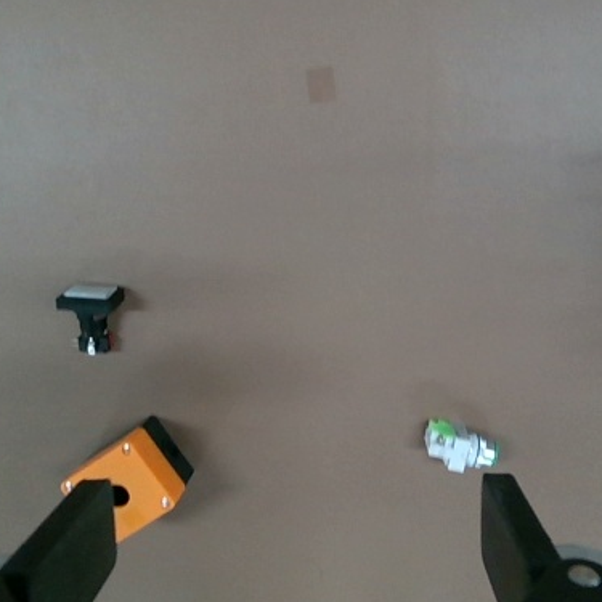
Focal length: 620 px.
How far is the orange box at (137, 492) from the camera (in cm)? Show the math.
Actual span: about 7.6 cm
Edges: (106, 448), (156, 519)
Apparent span = sqrt((156 - 106)^2 + (519 - 448)^2) = 87 px
Depth = focal length * actual span / apparent span = 620 * 7.6 / 87 = 54.2 cm
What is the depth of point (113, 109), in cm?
55.2
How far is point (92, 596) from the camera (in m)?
0.135
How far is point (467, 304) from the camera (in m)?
0.562
